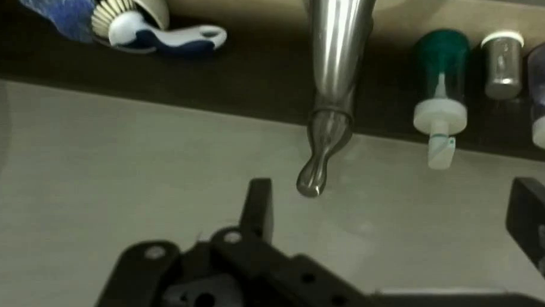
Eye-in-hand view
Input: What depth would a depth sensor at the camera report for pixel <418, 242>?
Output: From where the picture was taken, pixel <418, 242> is about 52.5 cm away.
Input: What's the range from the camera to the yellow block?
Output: There isn't a yellow block in this view.
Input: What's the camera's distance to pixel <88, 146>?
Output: Pixel <88, 146> lies at roughly 60.3 cm from the camera.
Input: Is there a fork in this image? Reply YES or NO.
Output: NO
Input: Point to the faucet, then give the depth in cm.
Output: <338, 26>, 42.4 cm
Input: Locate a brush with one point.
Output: <126, 28>
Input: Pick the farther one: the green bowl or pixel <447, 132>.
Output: I can't tell, because I don't see any green bowl.
